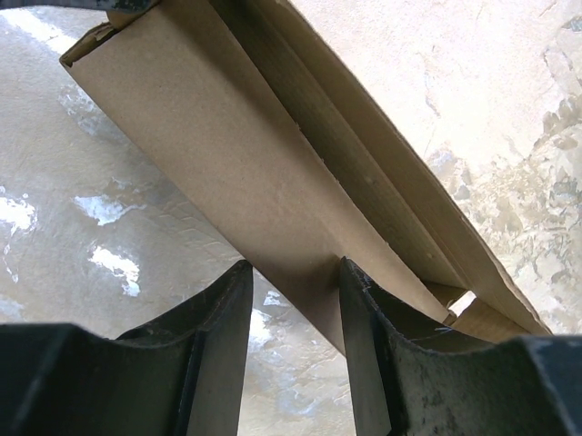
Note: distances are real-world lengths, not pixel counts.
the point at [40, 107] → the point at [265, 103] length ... 13 cm
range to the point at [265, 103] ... 13 cm
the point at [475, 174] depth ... 28 cm
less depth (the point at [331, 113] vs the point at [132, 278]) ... the point at [331, 113]
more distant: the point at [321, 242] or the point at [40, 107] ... the point at [40, 107]
